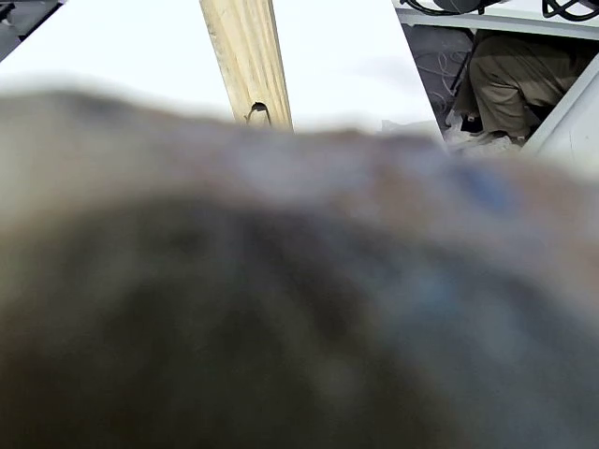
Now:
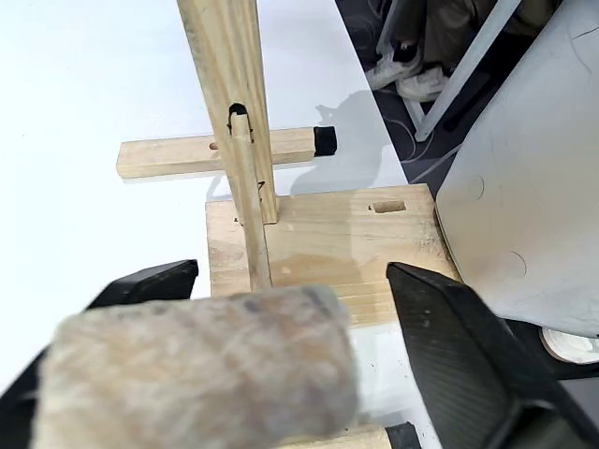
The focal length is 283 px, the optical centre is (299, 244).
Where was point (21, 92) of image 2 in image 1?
[135, 71]
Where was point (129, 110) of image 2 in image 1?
[218, 100]
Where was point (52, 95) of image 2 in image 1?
[159, 79]
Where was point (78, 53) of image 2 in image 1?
[189, 54]
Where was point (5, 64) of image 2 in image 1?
[127, 50]
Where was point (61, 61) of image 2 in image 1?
[174, 57]
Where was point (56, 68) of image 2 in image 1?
[168, 61]
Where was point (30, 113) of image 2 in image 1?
[137, 87]
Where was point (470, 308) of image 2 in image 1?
on the gripper
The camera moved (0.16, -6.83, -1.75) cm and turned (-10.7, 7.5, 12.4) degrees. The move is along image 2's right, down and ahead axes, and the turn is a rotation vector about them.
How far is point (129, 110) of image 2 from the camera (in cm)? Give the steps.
Match in image 1: (218, 100)
Lens distortion: small
Corrected for the turn = (218, 100) rotated by (10.7, -7.5, -12.4) degrees = (122, 45)
Shift in y = 45 - 110 = -65 px
Pixels from centre = 45 - 244 = -199 px
Depth = (focal length * move down - pixels from centre * move ahead) / shift = (283 * (-6.83) - (-199) * (-1.75)) / (-65) = (-1932.89 - 348.25) / (-65) = -2281.14 / (-65) = 35.1 cm
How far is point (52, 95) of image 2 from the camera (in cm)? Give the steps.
Match in image 1: (159, 79)
Lens distortion: small
Corrected for the turn = (159, 79) rotated by (10.7, -7.5, -12.4) degrees = (37, 27)
Shift in y = 27 - 95 = -68 px
Pixels from centre = 27 - 244 = -217 px
Depth = (focal length * move down - pixels from centre * move ahead) / shift = (283 * (-6.83) - (-217) * (-1.75)) / (-68) = (-1932.89 - 379.75) / (-68) = -2312.64 / (-68) = 34.0 cm
